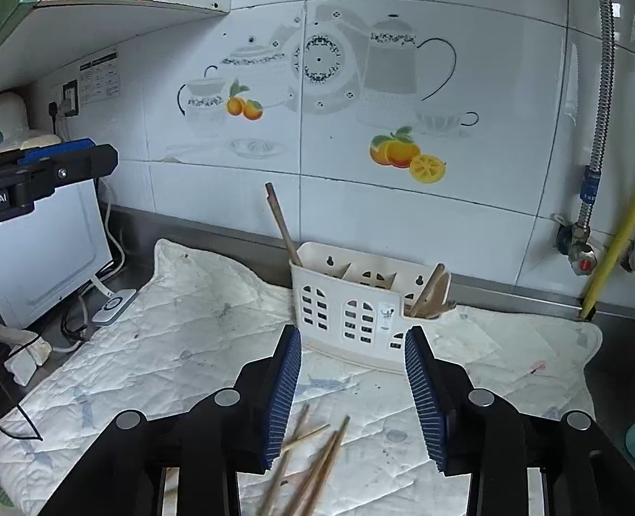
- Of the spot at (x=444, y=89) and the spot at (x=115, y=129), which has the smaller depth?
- the spot at (x=444, y=89)
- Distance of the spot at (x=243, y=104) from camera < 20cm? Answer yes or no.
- no
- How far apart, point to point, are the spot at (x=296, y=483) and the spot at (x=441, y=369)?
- 29.8cm
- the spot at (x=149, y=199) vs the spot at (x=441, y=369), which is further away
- the spot at (x=149, y=199)
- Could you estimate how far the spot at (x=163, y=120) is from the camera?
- 52.1cm
